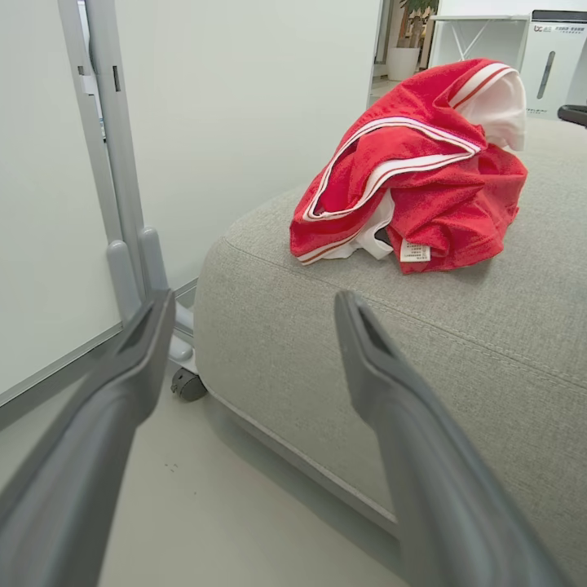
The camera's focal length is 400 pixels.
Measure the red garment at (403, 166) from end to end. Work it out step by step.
Real size ~ 19.2 cm
Edge pixels: (324, 168), (521, 164)
Apparent size = sqrt((521 - 324)**2 + (168 - 164)**2) = 197 px
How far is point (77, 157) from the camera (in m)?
0.583
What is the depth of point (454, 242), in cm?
34.3
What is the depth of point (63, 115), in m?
0.547
